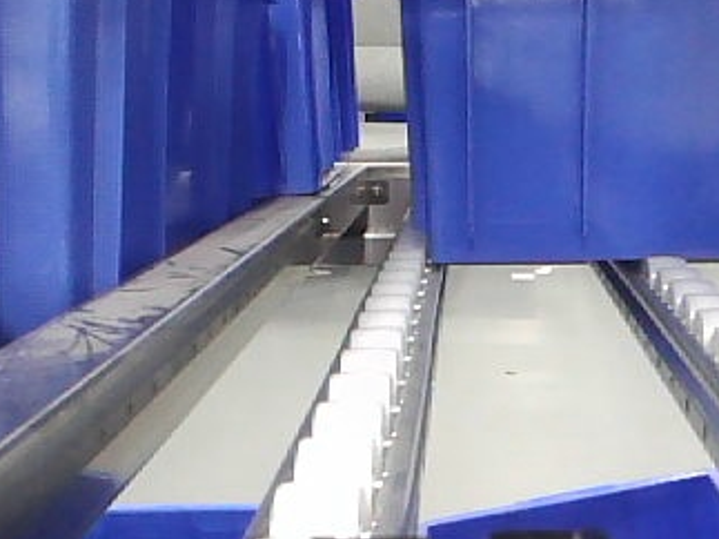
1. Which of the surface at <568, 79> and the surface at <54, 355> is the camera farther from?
It would be the surface at <568, 79>.
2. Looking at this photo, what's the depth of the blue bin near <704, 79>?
61.6 cm, roughly.
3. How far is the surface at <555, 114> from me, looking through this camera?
63.5 cm, roughly.
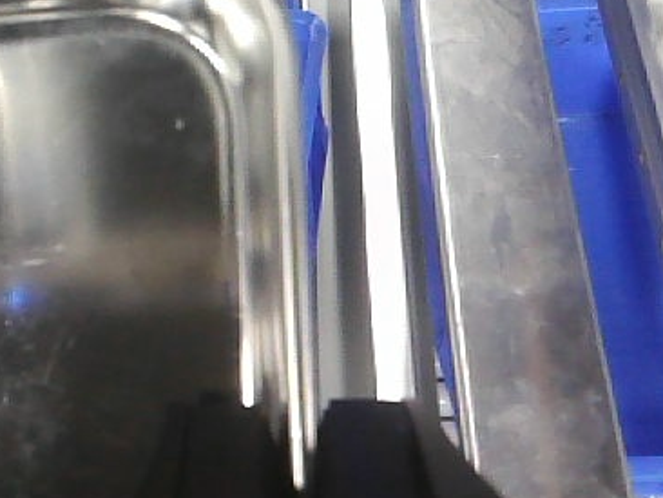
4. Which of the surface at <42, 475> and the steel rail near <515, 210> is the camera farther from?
It would be the steel rail near <515, 210>.
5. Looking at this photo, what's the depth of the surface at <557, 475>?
21.9 cm, roughly.
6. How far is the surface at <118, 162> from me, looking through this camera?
18.1 cm, roughly.
